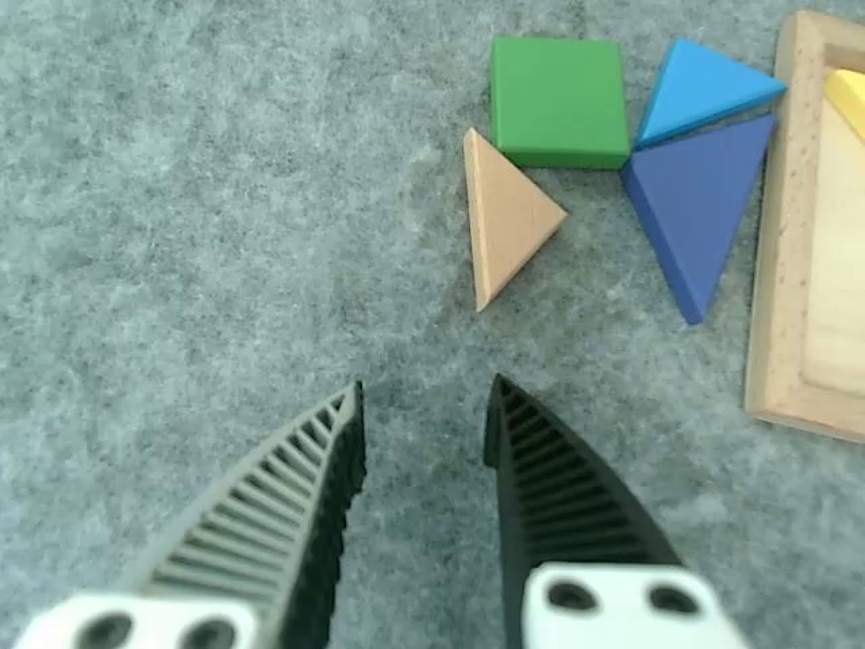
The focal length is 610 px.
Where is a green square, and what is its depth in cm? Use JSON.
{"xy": [557, 87], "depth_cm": 16.2}
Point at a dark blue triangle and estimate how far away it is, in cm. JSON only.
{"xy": [685, 185], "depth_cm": 16.2}
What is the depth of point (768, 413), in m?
0.151
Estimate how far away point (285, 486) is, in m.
0.101
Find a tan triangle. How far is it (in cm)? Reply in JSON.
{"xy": [515, 217], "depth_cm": 15.3}
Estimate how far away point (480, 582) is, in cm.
14.2
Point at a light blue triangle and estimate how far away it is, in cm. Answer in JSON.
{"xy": [704, 87], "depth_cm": 16.8}
